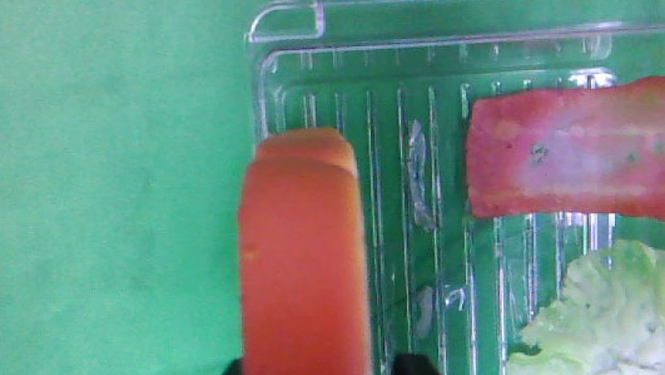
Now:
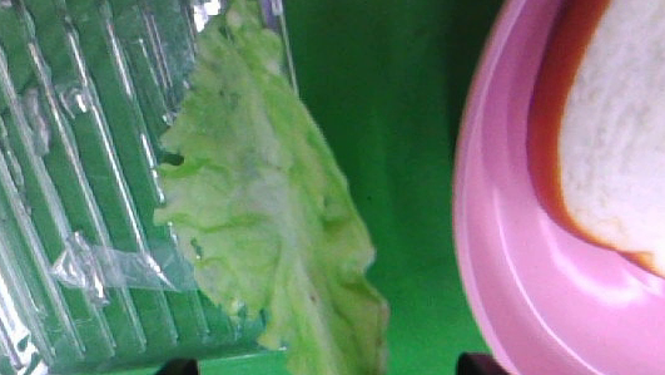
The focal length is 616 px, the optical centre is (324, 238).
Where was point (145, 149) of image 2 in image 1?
[500, 341]
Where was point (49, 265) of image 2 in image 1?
out of view
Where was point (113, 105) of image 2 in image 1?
[483, 305]
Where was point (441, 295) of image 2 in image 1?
out of view
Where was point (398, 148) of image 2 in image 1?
out of view
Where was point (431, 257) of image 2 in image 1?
out of view
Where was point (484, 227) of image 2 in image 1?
out of view
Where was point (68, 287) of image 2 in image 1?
out of view
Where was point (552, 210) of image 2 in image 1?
out of view
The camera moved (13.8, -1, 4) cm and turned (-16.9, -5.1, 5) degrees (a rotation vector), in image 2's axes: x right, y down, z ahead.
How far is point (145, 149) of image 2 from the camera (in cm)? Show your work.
Match in image 1: (500, 341)
Lens distortion: small
Corrected for the turn = (500, 341) rotated by (16.9, 5.1, -5) degrees = (561, 140)
Parallax in x = 561 − 145 = 416 px
Pixels from centre = 561 − 324 = 237 px
Depth = (focal length × move right − pixels from centre × move ahead) ÷ parallax = (616 × 13.8 − 237 × 4) ÷ 416 = (8500.8 − 948) ÷ 416 = 7552.8 ÷ 416 = 18.2 cm
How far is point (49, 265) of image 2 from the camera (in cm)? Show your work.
Match in image 1: out of view, so can't triangulate
Depth ≈ 19.9 cm
